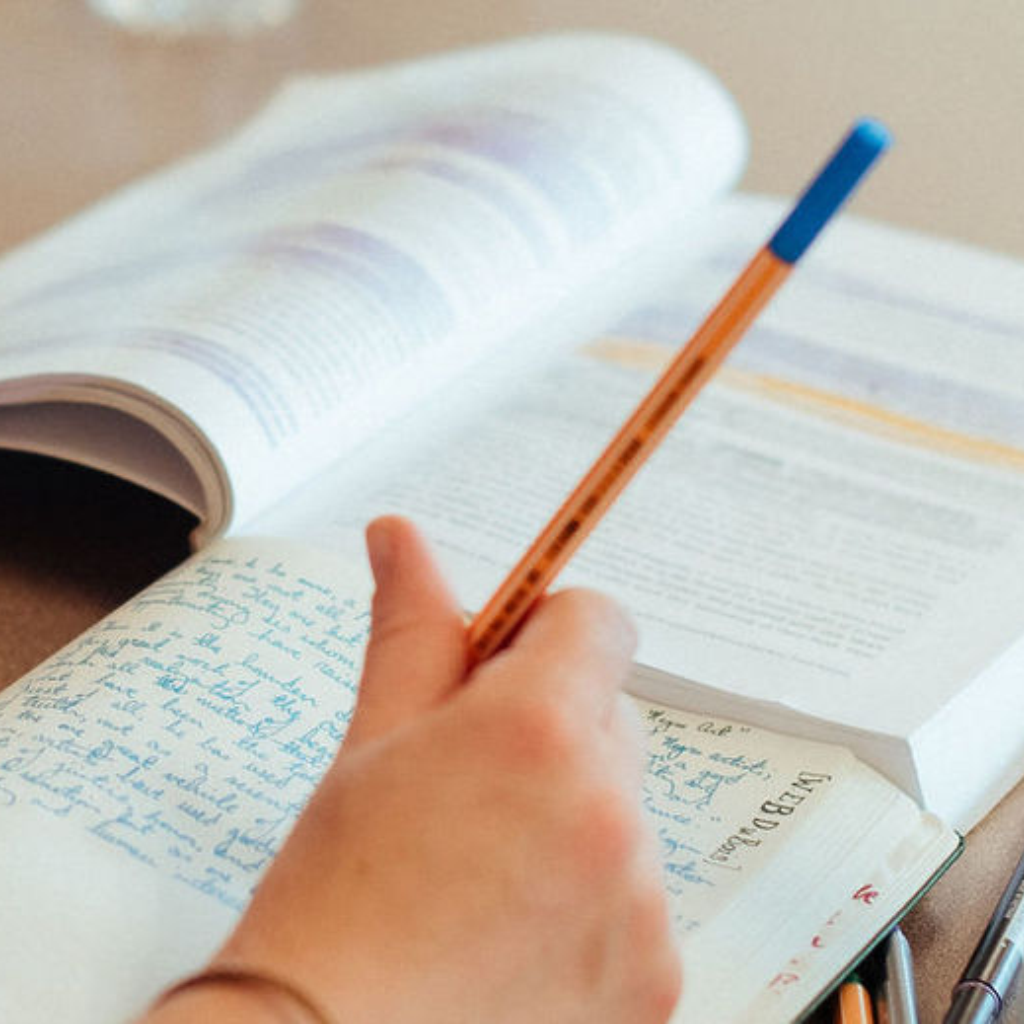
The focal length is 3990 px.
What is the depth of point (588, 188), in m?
1.16
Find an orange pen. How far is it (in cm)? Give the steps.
Position in the image: (673, 391)
Edges: (472, 661), (877, 127)
Size in the image = sqrt((877 - 472)**2 + (661 - 127)**2) = 670 px
True size ~ 13.4 cm
Depth = focal length * true size / size in the image = 3990 * 13.4 / 670 = 79.8 cm
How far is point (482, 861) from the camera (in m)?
0.75
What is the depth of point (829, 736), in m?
0.88
